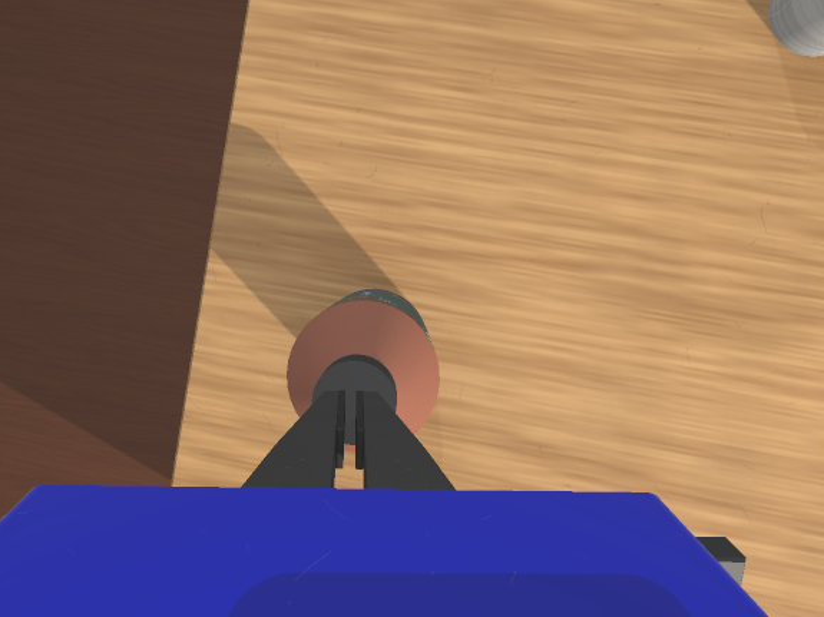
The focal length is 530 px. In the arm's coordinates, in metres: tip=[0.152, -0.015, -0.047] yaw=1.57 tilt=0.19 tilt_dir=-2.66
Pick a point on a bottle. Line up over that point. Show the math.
Bottle: at (376, 342)
Where the gripper would land: (356, 391)
Offset right in the picture ~ 0.006 m
Offset up in the picture ~ 0.014 m
Picture right, in the arm's axes = (cos(yaw), sin(yaw)) = (cos(1.57), sin(1.57)) = (0.001, 1.000)
Picture up, in the arm's axes = (-sin(yaw), cos(yaw)) = (-1.000, 0.001)
Move = offset right * picture right + offset up * picture up = 0.006 * (0.001, 1.000) + 0.014 * (-1.000, 0.001) = (-0.014, 0.006) m
Target = tip + move = (0.152, -0.015) + (-0.014, 0.006) = (0.138, -0.009) m
Length of the move = sqrt((-0.014)**2 + 0.006**2) = 0.015 m
Already lined up (within 0.02 m)? 0.015 < 0.02, so yes
